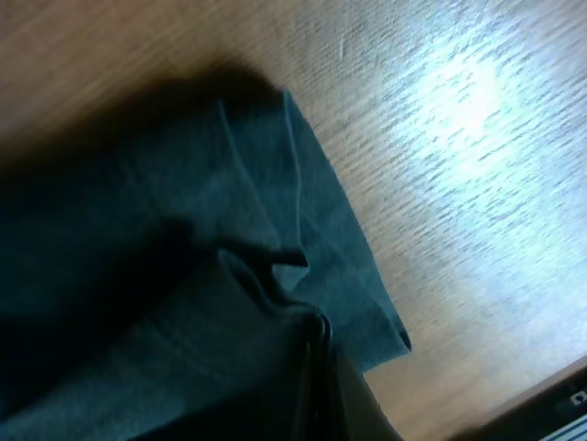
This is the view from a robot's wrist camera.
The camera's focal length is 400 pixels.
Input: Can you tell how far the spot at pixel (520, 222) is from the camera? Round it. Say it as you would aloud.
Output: Fourteen centimetres.
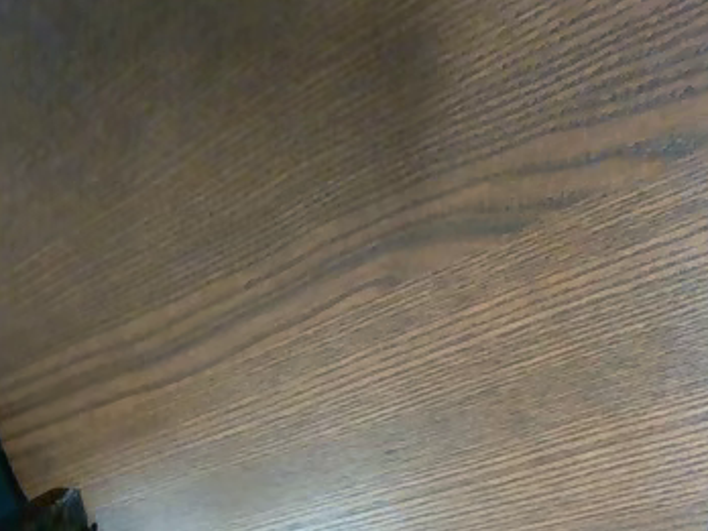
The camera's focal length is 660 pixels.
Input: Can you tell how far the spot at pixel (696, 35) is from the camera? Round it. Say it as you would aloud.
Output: Seventeen centimetres.
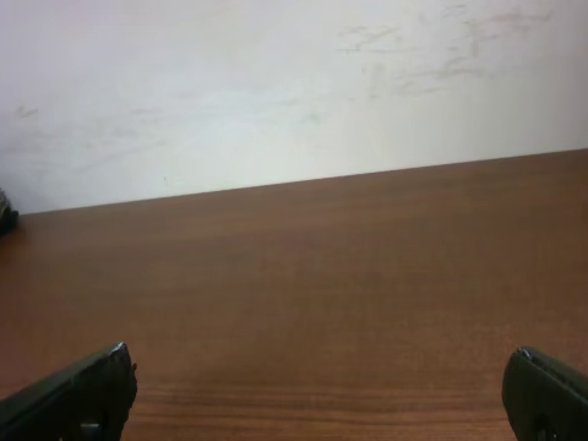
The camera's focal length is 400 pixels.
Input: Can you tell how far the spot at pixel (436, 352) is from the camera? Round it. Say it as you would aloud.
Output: Thirty centimetres.
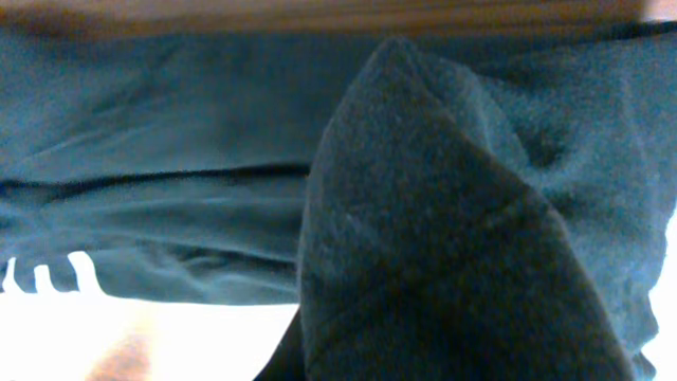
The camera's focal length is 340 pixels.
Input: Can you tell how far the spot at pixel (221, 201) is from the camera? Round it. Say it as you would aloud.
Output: Eighteen centimetres.
